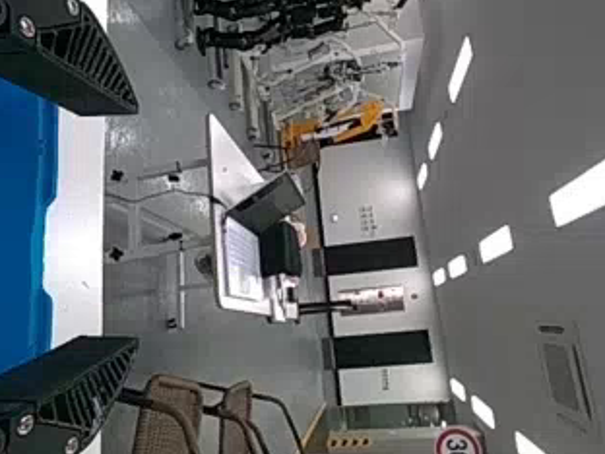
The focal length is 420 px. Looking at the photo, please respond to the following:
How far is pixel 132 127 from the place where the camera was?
2.233 m

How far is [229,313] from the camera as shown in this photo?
3424 mm

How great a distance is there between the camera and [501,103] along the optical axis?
441.9cm

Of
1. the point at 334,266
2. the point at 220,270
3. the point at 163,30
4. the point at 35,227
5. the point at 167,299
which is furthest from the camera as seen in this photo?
the point at 334,266

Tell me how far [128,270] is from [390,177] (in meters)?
7.083

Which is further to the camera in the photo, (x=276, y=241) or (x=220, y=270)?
(x=276, y=241)

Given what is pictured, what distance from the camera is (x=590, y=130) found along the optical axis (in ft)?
9.583

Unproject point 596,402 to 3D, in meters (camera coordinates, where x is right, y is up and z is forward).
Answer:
(2.259, -1.353, 3.299)

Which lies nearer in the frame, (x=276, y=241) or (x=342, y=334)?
(x=276, y=241)

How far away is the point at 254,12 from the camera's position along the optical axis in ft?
10.302

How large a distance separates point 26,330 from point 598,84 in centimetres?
338.5

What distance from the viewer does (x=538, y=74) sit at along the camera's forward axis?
3548mm

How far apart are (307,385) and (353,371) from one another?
263.3 cm

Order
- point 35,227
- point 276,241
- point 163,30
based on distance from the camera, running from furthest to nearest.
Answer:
point 163,30 → point 276,241 → point 35,227

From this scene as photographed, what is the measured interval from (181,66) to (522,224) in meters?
3.539

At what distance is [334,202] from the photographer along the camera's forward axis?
859.0 cm

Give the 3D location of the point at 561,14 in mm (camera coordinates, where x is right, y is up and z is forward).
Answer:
(1884, 1550, 3086)

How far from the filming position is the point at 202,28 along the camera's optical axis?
3.447 metres

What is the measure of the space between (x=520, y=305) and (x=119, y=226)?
4254 millimetres

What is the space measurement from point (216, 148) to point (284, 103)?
463.7 centimetres

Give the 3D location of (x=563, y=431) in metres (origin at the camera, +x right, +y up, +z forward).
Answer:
(2.391, -1.880, 3.926)

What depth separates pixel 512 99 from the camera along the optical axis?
4.119 meters

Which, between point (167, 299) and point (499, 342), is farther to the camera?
point (499, 342)
